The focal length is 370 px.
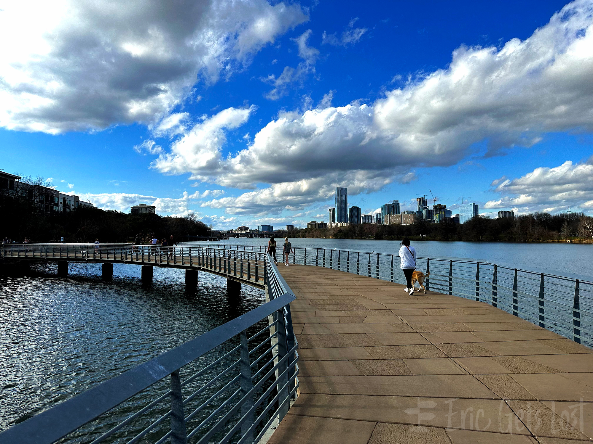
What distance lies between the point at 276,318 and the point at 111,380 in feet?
12.1

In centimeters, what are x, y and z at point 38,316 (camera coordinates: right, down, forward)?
(-1236, 455, 1797)

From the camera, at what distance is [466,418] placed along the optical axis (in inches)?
142

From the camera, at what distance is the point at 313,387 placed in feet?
14.3

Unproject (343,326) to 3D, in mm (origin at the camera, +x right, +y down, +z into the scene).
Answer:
(900, 2025, 7211)

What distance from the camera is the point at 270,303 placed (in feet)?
11.6

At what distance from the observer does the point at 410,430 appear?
3389mm

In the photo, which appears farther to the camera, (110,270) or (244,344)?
(110,270)

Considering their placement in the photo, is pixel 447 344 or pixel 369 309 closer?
pixel 447 344

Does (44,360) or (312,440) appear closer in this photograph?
(312,440)

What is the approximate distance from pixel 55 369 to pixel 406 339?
1038cm

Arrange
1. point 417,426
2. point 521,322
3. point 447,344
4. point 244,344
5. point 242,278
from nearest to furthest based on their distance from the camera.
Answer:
point 244,344
point 417,426
point 447,344
point 521,322
point 242,278

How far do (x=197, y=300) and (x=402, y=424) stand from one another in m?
21.7

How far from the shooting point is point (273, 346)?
517 cm

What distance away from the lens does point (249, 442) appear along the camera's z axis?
9.25ft

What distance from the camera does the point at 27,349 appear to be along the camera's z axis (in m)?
13.0

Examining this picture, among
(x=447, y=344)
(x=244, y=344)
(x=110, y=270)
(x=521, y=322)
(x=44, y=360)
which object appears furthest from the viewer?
(x=110, y=270)

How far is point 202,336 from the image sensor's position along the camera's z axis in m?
2.11

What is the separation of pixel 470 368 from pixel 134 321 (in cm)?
1608

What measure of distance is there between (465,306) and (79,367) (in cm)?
1105

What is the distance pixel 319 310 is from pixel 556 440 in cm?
578

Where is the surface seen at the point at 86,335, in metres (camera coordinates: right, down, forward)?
(-8.22, 4.45, 14.66)

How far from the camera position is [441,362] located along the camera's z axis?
5219mm
